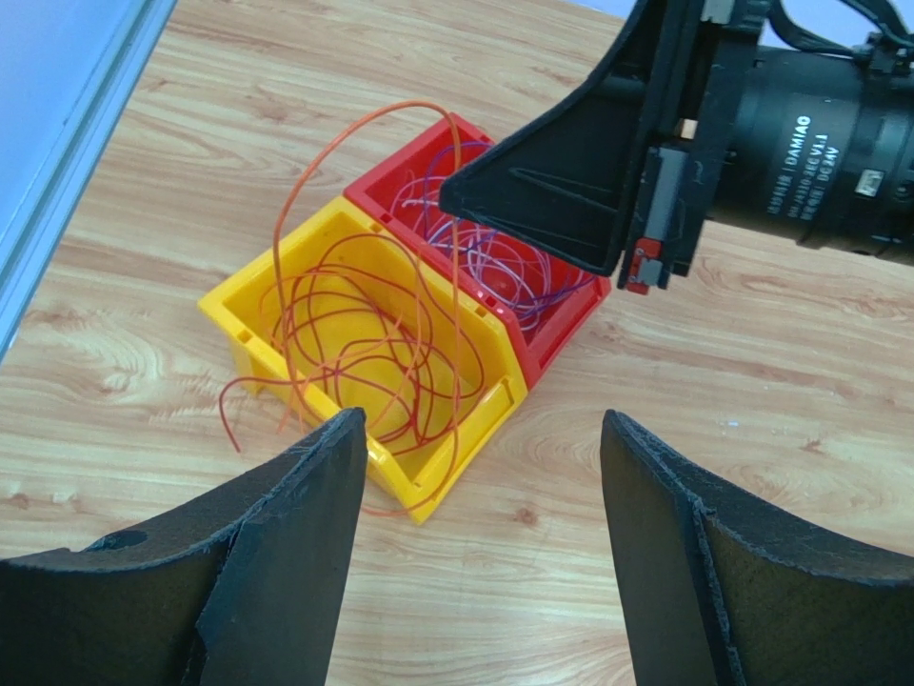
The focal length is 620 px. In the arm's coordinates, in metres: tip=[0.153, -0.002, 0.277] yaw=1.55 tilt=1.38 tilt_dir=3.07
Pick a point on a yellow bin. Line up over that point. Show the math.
Yellow bin: at (244, 332)
Spot straight below the gripper: (376, 581)
Error right in the image ≈ -0.093 m
Error up in the image ≈ 0.120 m
Image right, in the arm's axes = (cos(yaw), sin(yaw)) = (cos(1.55), sin(1.55)) = (0.021, 1.000)
Image up, in the arm's axes = (-sin(yaw), cos(yaw)) = (-1.000, 0.021)
Move = error right × image right + error up × image up = -0.093 × (0.021, 1.000) + 0.120 × (-1.000, 0.021) = (-0.122, -0.090) m
New position = tip + move = (0.153, -0.002) + (-0.122, -0.090) = (0.031, -0.092) m
Distance to move = √((-0.122)² + (-0.090)²) = 0.152 m
Lined up before moving (within 0.02 m)? 0.152 ≥ 0.02, so no
